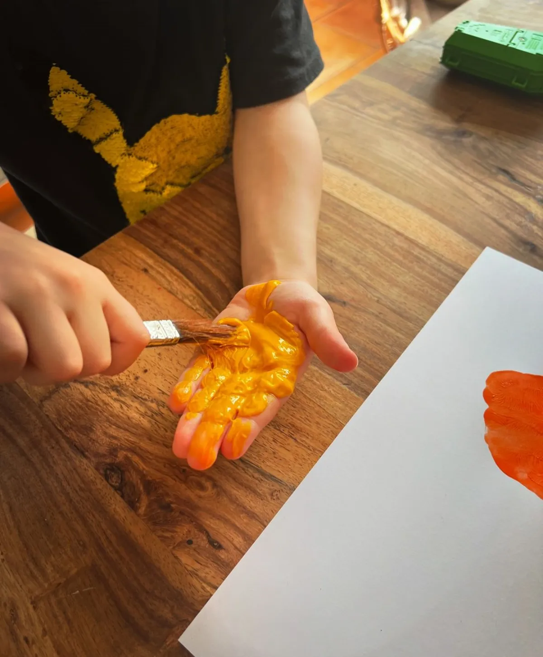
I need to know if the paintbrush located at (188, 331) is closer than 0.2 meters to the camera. no
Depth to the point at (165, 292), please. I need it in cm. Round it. about 47 centimeters
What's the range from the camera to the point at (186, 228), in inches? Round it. about 20 inches
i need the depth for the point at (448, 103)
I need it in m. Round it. about 0.60 meters
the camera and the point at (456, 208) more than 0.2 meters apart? yes
